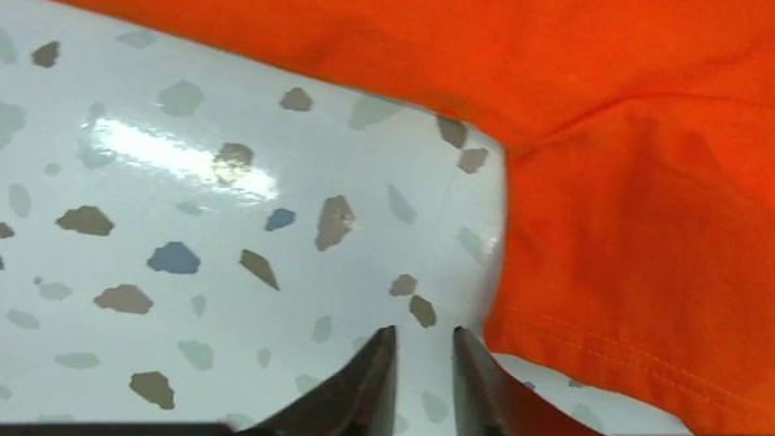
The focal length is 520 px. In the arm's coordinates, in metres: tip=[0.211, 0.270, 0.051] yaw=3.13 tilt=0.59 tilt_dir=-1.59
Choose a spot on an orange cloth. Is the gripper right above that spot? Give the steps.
Orange cloth: pixel (656, 92)
Going straight down, the gripper lands at: (424, 295)
Gap right in the image ≈ 0.075 m
Gap up in the image ≈ 0.071 m
Image right, in the arm's axes = (cos(yaw), sin(yaw)) = (cos(3.13), sin(3.13)) = (-1.000, 0.012)
Image up, in the arm's axes = (-sin(yaw), cos(yaw)) = (-0.012, -1.000)
Move = gap right × image right + gap up × image up = 0.075 × (-1.000, 0.012) + 0.071 × (-0.012, -1.000) = (-0.076, -0.070) m
Goal = tip + move = (0.211, 0.270) + (-0.076, -0.070) = (0.135, 0.200) m
Length of the move = √((-0.076)² + (-0.070)²) = 0.103 m
Lined up (within 0.02 m)? 0.103 ≥ 0.02, so no
